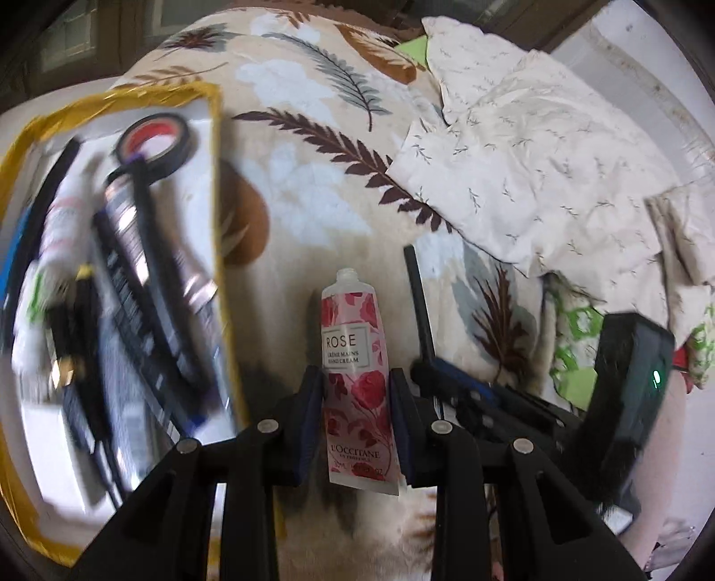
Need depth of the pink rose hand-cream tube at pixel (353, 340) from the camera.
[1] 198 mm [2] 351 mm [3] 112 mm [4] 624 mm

3

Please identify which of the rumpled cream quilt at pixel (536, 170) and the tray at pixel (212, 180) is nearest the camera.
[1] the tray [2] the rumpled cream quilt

1

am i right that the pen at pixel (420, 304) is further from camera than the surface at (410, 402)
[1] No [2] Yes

2

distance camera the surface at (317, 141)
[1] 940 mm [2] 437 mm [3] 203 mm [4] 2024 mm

3

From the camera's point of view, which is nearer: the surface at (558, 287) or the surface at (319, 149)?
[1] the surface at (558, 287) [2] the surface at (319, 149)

2

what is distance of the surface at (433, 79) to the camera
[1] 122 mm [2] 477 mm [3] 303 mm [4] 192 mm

3

